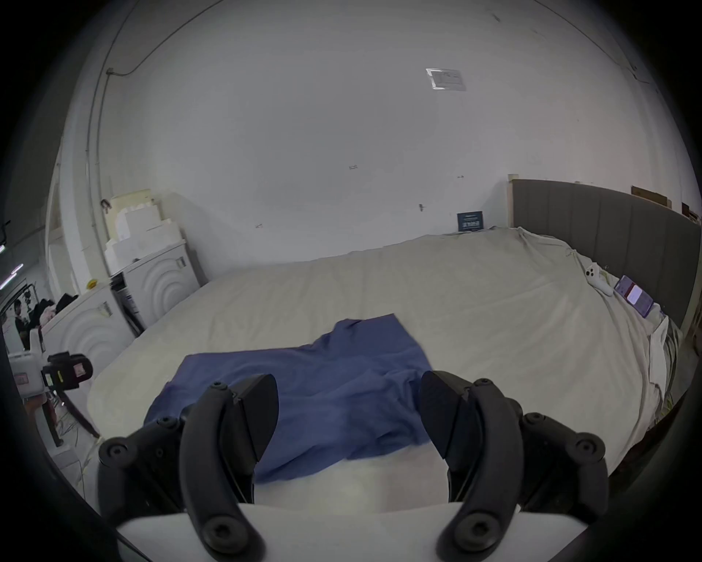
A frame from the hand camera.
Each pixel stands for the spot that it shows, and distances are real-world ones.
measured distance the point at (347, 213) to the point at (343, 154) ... 13.4 inches
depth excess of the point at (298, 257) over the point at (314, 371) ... 34.7 inches
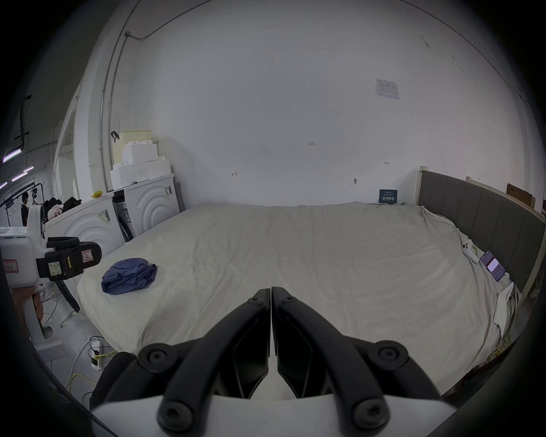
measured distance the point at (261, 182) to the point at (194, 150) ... 28.2 inches
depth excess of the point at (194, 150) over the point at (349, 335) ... 40.2 inches
